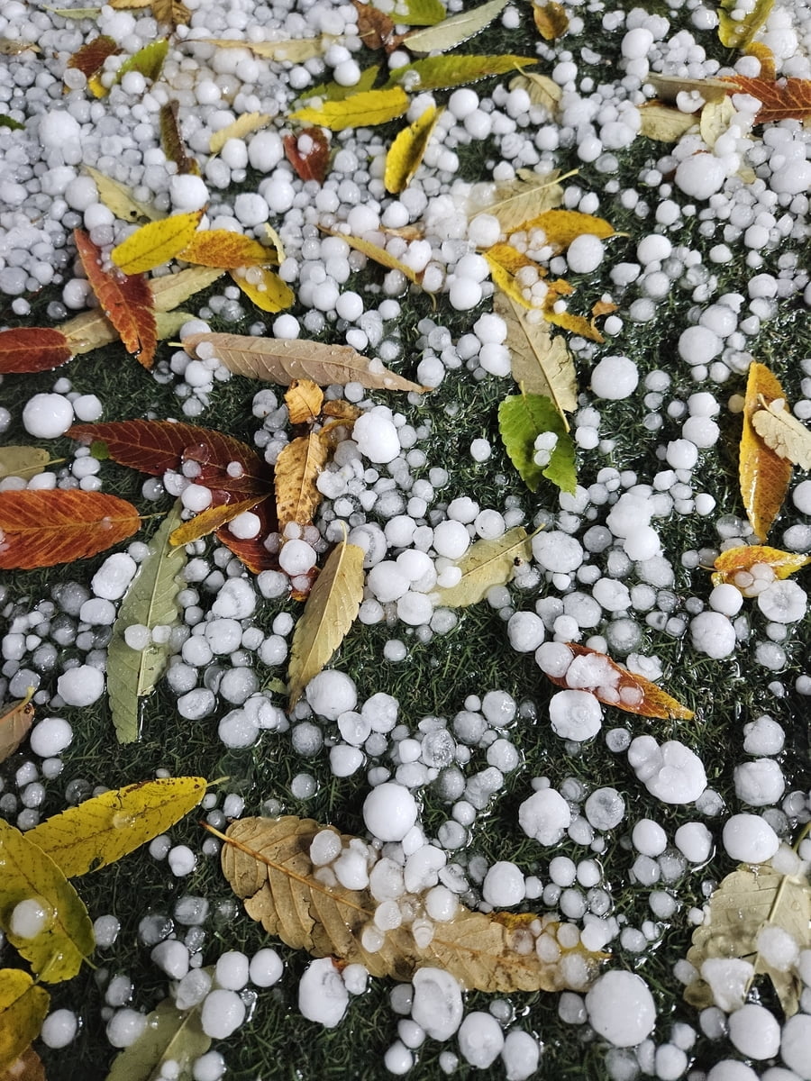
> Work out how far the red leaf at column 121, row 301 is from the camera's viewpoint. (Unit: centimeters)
Approx. 32.0 cm.
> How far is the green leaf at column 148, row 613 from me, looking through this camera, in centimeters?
Approx. 29.0 cm.
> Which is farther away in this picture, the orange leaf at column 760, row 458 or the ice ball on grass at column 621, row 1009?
The orange leaf.
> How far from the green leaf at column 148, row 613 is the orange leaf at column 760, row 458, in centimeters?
Approx. 17.3 cm.
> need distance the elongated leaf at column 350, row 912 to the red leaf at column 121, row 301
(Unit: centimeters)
Approx. 18.6 cm.
